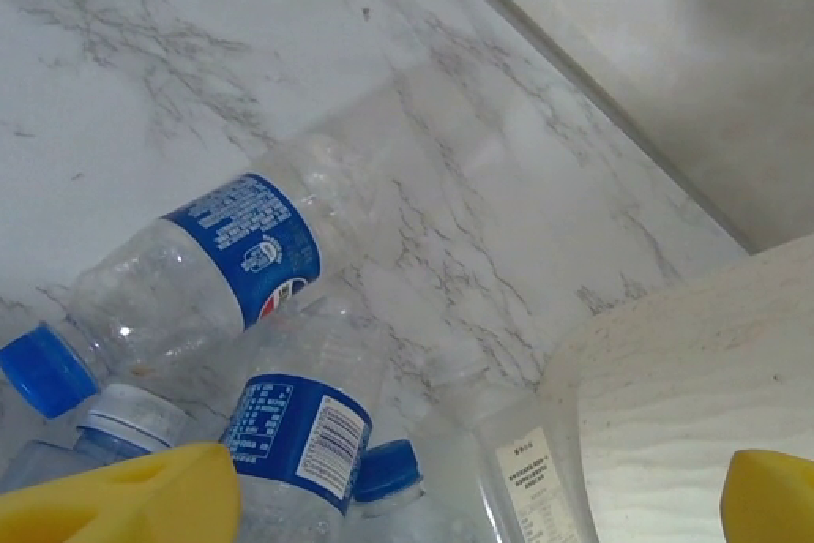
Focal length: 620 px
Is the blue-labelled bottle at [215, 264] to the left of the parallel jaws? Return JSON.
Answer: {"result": true}
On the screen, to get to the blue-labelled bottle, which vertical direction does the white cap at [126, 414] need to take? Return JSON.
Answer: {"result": "up"}
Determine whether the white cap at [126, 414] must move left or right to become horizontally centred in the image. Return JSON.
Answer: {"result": "right"}
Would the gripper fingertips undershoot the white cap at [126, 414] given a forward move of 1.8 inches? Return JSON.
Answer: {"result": true}
